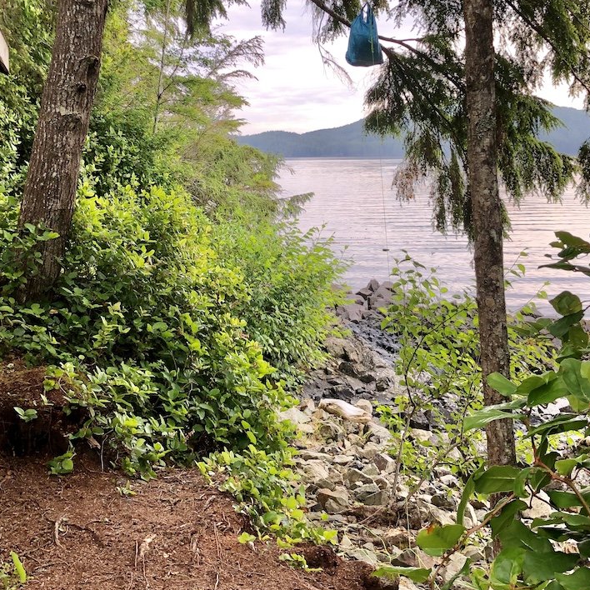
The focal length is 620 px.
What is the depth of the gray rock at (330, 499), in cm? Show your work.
Opposite edges: (317, 500), (349, 500)
Physical size ≈ 24.2 cm
Apparent size = 349 - 317 = 32 px
Depth = focal length · physical size / apparent size = 620 · 24.2 / 32 = 468.9 cm
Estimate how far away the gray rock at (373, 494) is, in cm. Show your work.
Opposite edges: (353, 493), (388, 493)
Physical size ≈ 27.7 cm
Apparent size = 388 - 353 = 35 px
Depth = focal length · physical size / apparent size = 620 · 27.7 / 35 = 490.7 cm
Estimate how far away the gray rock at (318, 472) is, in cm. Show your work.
Opposite edges: (296, 463), (334, 486)
Physical size ≈ 36.6 cm
Apparent size = √((334 - 296)² + (486 - 463)²) = 44 px
Depth = focal length · physical size / apparent size = 620 · 36.6 / 44 = 515.7 cm
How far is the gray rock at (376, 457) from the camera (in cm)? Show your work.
Opposite edges: (364, 446), (393, 471)
Physical size ≈ 35.5 cm
Apparent size = √((393 - 364)² + (471 - 446)²) = 38 px
Depth = focal length · physical size / apparent size = 620 · 35.5 / 38 = 579.2 cm
